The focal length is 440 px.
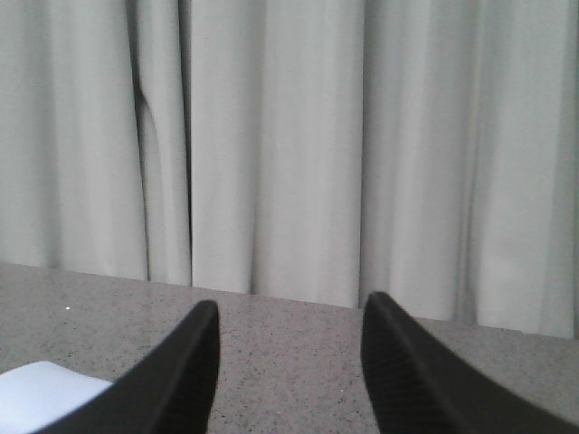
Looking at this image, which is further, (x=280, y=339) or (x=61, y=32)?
(x=61, y=32)

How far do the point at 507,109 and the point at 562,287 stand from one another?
0.247 meters

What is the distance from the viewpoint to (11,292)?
0.656 metres

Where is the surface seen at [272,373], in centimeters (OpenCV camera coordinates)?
(-2.2, 18.2, 48.5)

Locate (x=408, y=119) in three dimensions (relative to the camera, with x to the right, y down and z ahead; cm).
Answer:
(15.6, -11.8, 59.8)

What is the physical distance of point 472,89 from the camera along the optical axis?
592mm

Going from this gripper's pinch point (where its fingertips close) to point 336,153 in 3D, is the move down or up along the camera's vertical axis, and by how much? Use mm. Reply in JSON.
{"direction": "up", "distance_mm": 107}

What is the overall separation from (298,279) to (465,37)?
409mm

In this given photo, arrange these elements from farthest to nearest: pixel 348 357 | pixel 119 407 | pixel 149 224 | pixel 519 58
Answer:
pixel 149 224, pixel 519 58, pixel 348 357, pixel 119 407

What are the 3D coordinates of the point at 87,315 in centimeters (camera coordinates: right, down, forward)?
(-27.5, 14.4, 59.7)

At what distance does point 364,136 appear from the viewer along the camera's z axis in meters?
0.630

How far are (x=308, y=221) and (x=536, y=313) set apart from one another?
334 mm

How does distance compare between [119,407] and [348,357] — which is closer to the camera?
[119,407]

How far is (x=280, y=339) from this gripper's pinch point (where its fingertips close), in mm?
461

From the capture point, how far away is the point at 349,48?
23.10 inches

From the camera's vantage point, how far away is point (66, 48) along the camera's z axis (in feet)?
2.266

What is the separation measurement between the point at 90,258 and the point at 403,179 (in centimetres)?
52.3

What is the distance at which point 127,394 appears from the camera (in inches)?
2.85

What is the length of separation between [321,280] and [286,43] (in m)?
0.347

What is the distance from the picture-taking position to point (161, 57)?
64.1cm

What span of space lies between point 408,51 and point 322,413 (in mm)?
452

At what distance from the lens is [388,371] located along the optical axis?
0.305 ft

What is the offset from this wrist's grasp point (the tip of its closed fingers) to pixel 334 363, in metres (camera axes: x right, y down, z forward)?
(0.047, 0.148, 0.395)

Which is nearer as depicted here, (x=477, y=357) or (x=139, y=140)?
(x=477, y=357)

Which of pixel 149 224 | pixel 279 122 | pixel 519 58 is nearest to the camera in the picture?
pixel 519 58

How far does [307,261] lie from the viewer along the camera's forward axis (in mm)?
671

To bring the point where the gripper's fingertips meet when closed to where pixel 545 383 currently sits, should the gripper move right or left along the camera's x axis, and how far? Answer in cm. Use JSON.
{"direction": "right", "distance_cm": 28.0}
